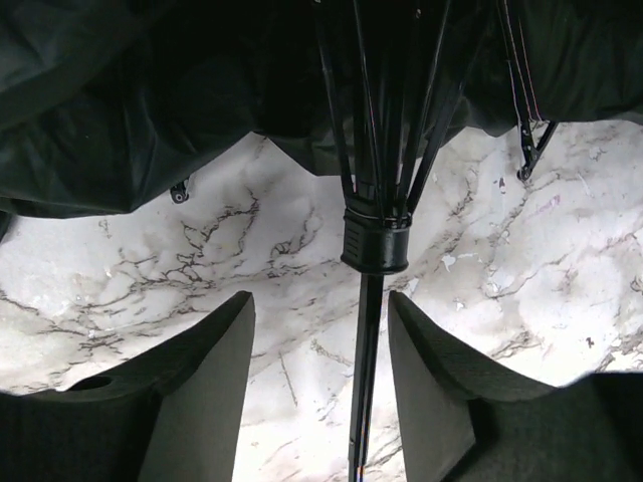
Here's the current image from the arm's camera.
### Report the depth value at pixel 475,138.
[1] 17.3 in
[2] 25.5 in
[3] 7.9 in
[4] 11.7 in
[3]

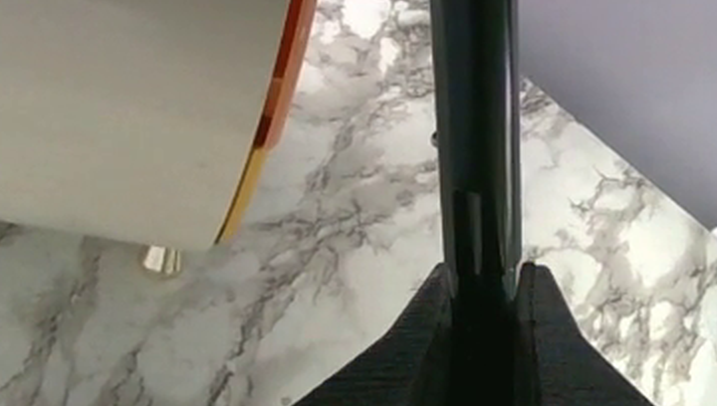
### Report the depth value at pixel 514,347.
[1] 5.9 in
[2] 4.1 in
[2]

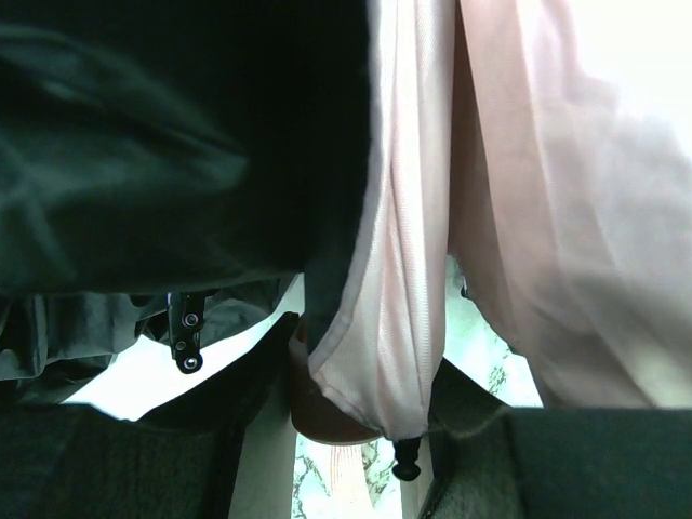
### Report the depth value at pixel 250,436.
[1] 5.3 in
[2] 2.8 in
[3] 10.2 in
[2]

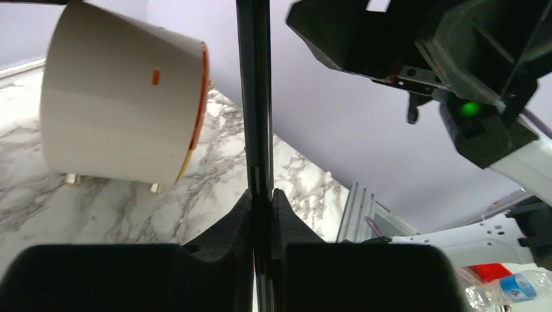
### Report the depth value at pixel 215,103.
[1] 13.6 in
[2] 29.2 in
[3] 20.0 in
[2]

